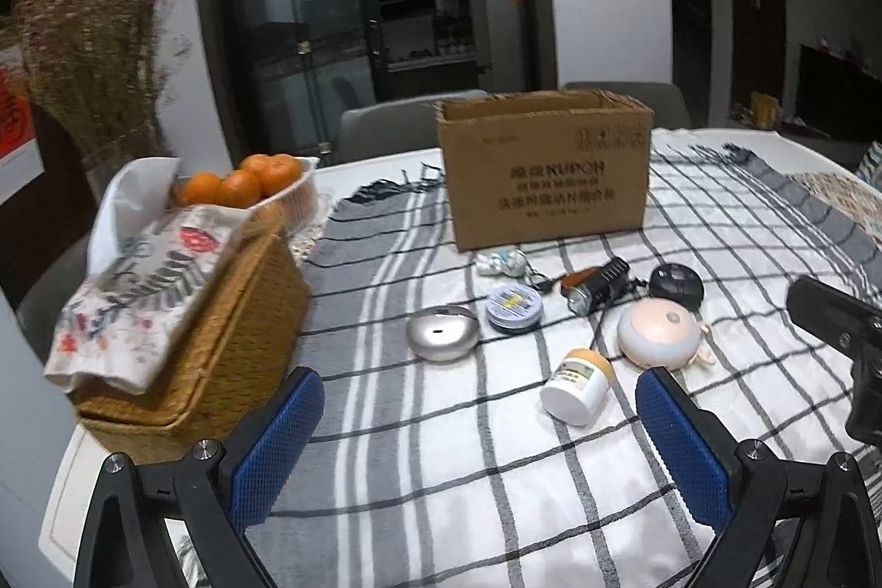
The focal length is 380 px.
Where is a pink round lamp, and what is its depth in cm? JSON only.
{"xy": [659, 334], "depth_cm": 26.0}
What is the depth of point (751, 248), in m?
0.382
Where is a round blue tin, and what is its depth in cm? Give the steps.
Position in the image: (513, 307)
Opposite edges: (486, 317), (542, 301)
Size in the image = sqrt((542 - 486)^2 + (317 - 301)^2) = 58 px
Actual size ≈ 5.1 cm
Distance = focal length * actual size / size in the image = 380 * 5.1 / 58 = 33.4 cm
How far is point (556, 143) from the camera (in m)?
0.368
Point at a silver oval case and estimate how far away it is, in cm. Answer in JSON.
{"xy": [442, 332], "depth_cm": 29.5}
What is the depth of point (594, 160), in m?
0.380
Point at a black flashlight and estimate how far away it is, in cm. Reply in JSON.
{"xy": [598, 286], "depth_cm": 32.2}
